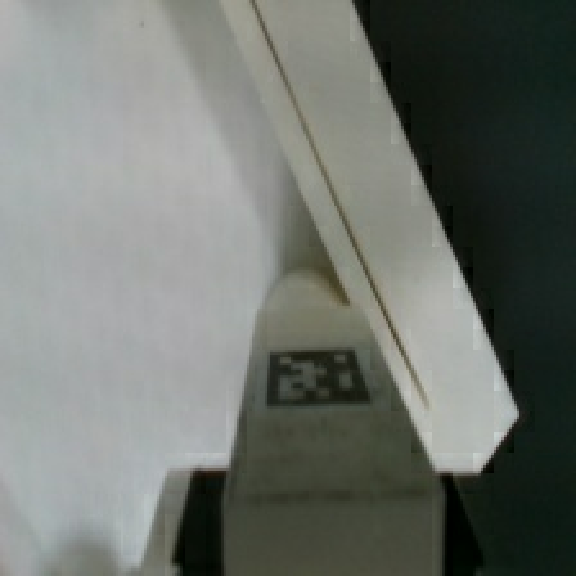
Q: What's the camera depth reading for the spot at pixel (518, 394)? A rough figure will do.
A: Around 15 cm.
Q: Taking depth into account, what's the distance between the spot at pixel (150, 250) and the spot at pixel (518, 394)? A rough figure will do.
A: Around 14 cm.
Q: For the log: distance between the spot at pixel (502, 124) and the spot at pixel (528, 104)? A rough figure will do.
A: Around 1 cm.
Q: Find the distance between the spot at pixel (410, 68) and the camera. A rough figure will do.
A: Around 14 cm.
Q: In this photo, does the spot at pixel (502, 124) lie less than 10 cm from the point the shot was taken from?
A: No.
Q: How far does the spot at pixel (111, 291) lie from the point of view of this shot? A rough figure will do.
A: Around 14 cm.
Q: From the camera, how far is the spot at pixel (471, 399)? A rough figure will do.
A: Around 12 cm.
